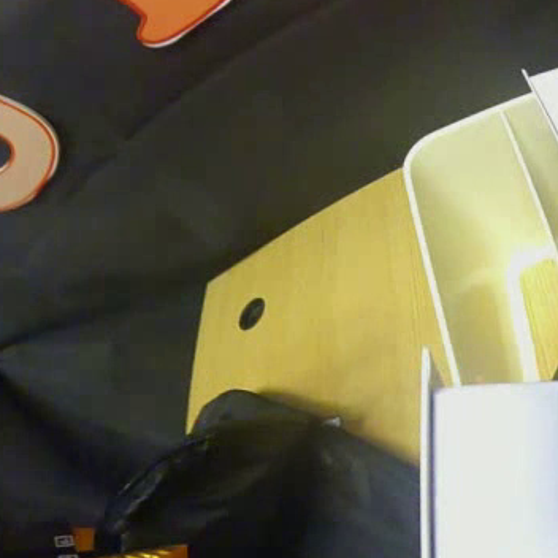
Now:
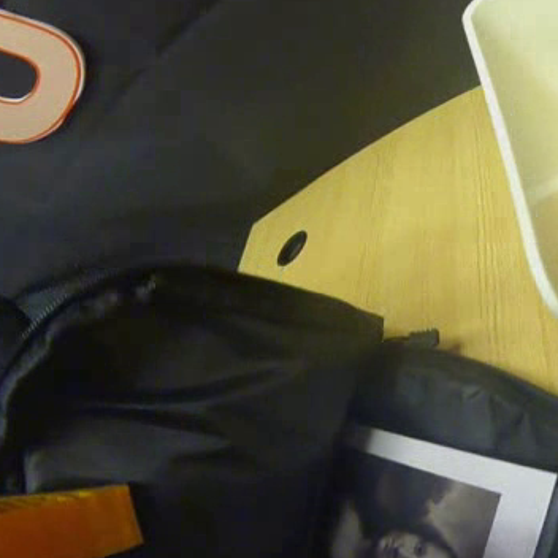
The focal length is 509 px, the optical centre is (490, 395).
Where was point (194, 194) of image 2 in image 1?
[156, 259]
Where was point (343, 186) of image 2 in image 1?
[292, 256]
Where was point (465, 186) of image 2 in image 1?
[399, 272]
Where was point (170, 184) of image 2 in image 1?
[135, 251]
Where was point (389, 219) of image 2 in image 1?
[338, 295]
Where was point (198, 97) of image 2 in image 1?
[164, 180]
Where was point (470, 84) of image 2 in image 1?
[397, 166]
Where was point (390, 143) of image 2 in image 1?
[330, 217]
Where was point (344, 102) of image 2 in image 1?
[291, 183]
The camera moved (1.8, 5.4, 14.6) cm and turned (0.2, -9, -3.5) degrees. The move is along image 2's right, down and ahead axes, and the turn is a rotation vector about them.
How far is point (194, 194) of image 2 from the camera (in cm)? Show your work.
In image 1: (156, 259)
Lens distortion: too large to triangulate
Depth ≈ 58.4 cm
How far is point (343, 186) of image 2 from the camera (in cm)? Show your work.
In image 1: (292, 256)
Lens distortion: too large to triangulate
Depth ≈ 56.9 cm
